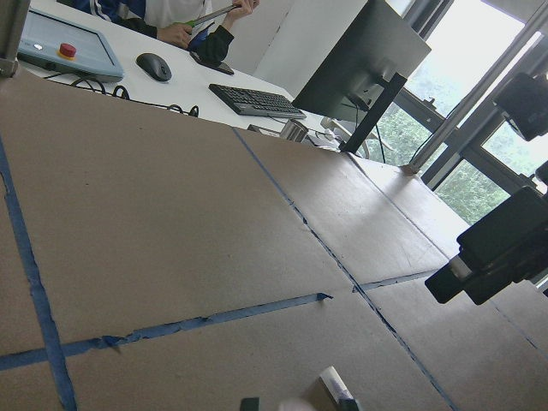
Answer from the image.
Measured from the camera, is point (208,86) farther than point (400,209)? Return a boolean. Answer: True
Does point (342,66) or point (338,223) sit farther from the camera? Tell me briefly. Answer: Point (342,66).
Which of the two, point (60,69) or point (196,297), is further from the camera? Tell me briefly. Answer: The farther one is point (60,69).
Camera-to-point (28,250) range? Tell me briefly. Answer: Approximately 33.9 centimeters.
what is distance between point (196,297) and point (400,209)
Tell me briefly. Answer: Just about 69.5 centimeters.
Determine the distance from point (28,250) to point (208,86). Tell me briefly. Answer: My estimate is 96.1 centimeters.
